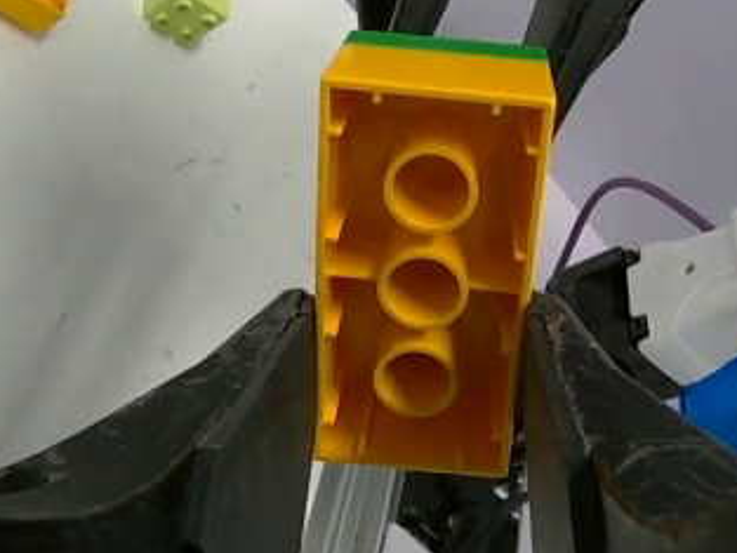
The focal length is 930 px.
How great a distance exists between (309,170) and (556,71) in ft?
1.308

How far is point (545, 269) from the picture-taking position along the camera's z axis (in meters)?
0.751

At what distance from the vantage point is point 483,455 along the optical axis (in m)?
0.150

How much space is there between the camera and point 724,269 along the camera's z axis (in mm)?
457

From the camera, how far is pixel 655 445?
0.272 ft

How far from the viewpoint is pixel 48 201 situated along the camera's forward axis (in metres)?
0.406

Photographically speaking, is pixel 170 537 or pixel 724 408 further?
pixel 724 408

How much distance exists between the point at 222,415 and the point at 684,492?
4.6 centimetres

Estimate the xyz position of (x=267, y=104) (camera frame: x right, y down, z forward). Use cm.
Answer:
(-5.9, -10.1, 54.6)

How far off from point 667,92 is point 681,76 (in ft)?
0.063

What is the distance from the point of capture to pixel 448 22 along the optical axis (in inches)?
28.31

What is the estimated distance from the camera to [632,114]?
2.465 ft

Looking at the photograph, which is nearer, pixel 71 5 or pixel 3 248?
pixel 3 248

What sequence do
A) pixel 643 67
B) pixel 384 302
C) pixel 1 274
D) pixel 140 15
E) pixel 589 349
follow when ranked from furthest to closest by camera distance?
pixel 643 67
pixel 140 15
pixel 1 274
pixel 384 302
pixel 589 349

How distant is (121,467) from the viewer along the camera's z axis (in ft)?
0.265

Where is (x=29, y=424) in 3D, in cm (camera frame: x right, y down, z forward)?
(-12.8, 5.6, 36.7)

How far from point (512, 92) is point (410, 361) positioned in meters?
0.048

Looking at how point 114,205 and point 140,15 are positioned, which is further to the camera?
point 140,15

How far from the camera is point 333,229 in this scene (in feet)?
0.446

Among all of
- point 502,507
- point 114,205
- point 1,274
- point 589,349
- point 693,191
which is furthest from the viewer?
point 693,191

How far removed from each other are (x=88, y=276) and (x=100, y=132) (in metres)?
0.074

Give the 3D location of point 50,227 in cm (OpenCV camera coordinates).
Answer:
(-13.3, -2.2, 40.3)
